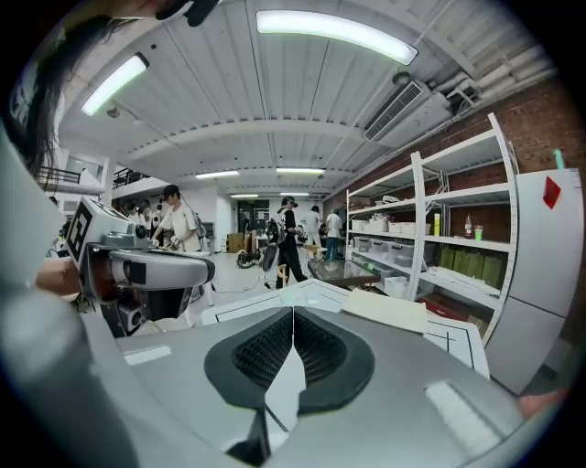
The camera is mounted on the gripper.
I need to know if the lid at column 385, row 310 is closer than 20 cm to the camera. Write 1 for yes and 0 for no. 0
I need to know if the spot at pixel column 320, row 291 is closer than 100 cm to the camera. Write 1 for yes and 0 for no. 1
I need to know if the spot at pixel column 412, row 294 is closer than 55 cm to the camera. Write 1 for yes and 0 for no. 0
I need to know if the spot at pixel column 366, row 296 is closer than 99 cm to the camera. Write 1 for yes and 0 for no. 1
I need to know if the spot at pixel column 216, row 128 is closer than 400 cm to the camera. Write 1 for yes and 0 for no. 1
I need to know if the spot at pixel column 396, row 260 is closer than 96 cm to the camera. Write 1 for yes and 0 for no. 0
